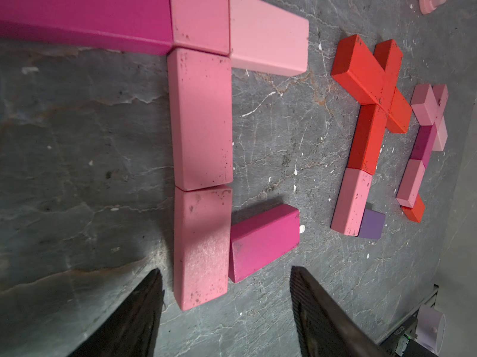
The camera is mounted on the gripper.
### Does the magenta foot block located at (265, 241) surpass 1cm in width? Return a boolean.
True

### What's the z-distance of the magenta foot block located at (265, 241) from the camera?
Looking through the camera, the magenta foot block located at (265, 241) is about 13.2cm away.

